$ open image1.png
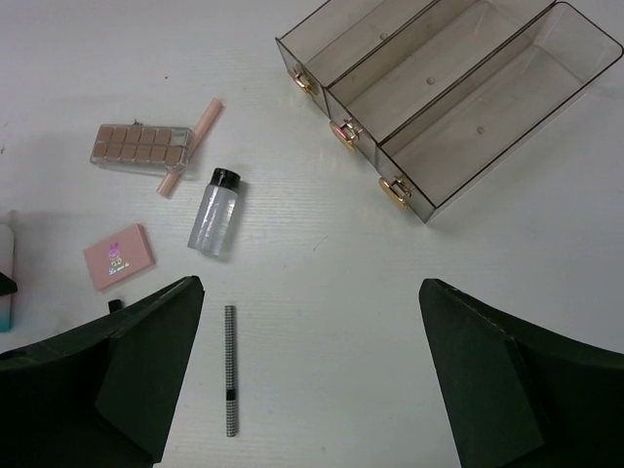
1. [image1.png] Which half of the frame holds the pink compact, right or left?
left
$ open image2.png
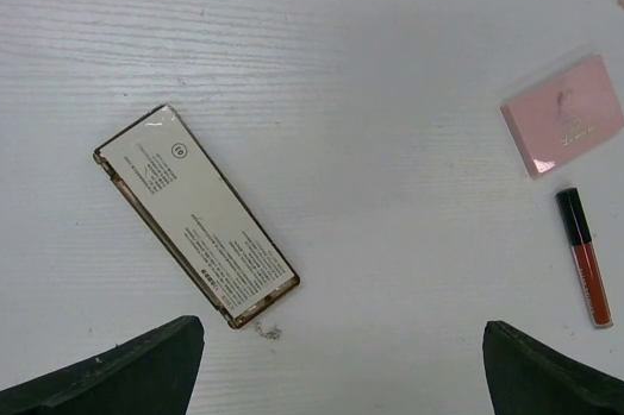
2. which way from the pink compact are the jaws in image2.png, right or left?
left
